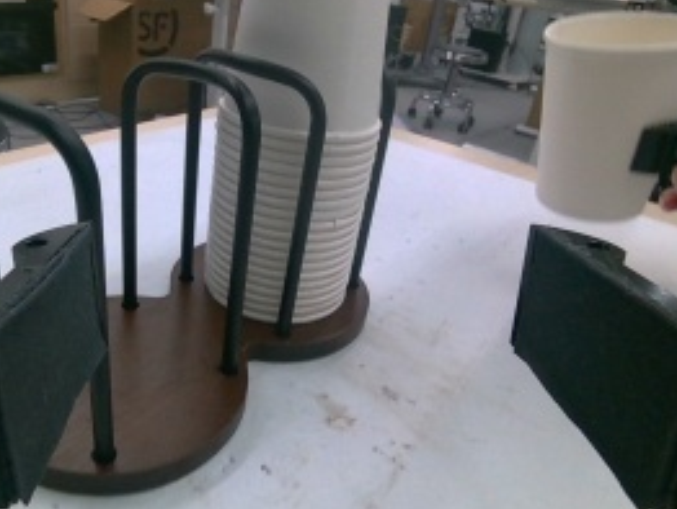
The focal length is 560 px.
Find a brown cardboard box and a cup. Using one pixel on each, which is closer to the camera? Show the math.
Brown cardboard box: pixel (156, 24), depth ~ 260.4 cm
Cup: pixel (629, 63), depth ~ 24.6 cm
Comparison: 24.6 < 260.4
Closer: cup
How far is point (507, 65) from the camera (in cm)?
440.2
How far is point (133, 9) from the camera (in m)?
2.541
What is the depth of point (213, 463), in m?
0.210
